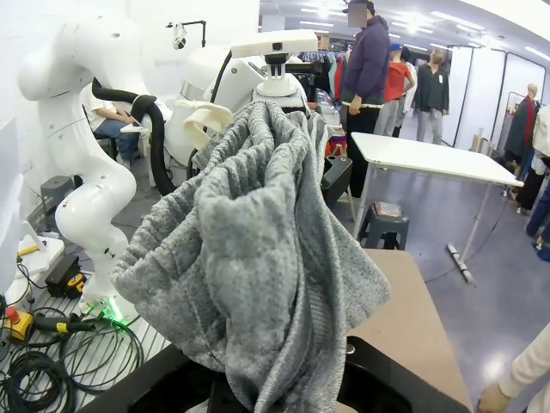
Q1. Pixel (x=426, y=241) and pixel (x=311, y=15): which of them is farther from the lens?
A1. pixel (x=311, y=15)

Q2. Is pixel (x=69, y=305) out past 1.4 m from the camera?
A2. no

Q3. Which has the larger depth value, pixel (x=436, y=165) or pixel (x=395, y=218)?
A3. pixel (x=395, y=218)

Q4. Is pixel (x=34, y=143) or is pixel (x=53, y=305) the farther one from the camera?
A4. pixel (x=34, y=143)

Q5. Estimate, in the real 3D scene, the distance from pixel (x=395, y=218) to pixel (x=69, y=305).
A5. 1.90 m

